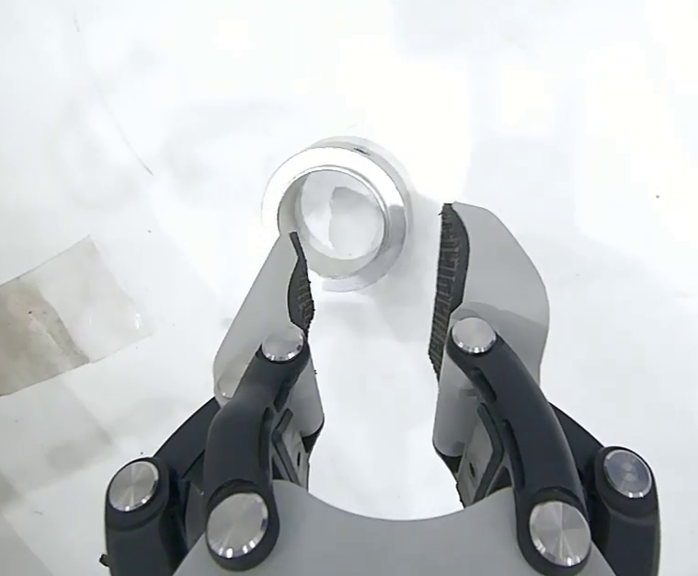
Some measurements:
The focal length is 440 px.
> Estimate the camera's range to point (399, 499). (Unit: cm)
Close to 20.8 cm.
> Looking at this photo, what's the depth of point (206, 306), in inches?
Around 7.6 in.
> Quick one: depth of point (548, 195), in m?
The depth is 0.140 m.
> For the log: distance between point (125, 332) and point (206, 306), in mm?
43 mm or so.
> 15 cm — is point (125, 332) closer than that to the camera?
no
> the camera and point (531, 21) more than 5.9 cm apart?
yes
